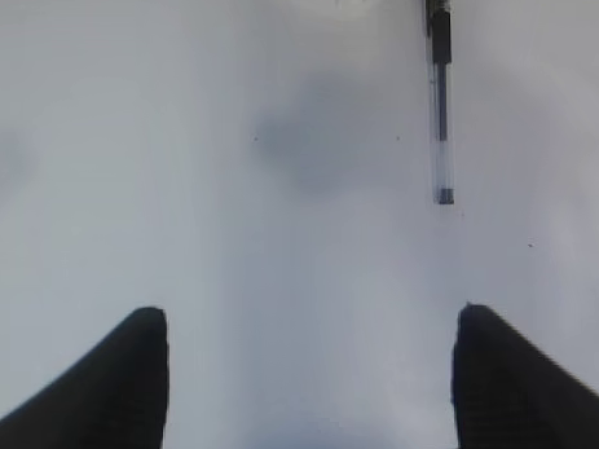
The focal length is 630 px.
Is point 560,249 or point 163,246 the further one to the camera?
point 560,249

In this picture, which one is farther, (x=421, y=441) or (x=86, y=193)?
(x=421, y=441)

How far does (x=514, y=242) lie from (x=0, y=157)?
286mm

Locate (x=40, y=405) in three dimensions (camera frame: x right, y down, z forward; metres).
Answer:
(-0.034, 0.024, 0.086)

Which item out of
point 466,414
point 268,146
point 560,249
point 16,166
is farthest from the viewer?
point 560,249

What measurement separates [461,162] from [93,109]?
0.21 metres

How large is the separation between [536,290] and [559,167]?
0.08m

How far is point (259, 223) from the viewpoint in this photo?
34.5cm

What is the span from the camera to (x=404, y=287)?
0.36 metres

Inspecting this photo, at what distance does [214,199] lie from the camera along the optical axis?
34.0 cm

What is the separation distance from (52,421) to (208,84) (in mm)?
280

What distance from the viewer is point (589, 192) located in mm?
392

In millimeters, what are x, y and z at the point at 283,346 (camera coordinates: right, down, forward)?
(-8, 65, 345)

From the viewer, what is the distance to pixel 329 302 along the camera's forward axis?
1.155 feet

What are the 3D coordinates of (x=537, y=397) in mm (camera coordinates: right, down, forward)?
(32, 23, 87)

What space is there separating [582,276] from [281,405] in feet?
0.64

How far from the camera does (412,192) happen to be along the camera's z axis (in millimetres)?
366

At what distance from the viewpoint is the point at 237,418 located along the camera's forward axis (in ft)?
1.11

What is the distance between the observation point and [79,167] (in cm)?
32.6

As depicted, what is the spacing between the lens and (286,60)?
13.89 inches

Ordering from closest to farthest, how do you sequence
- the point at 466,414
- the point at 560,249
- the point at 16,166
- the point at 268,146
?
1. the point at 466,414
2. the point at 16,166
3. the point at 268,146
4. the point at 560,249

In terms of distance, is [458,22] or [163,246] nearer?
[163,246]

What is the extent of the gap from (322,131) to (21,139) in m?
0.16
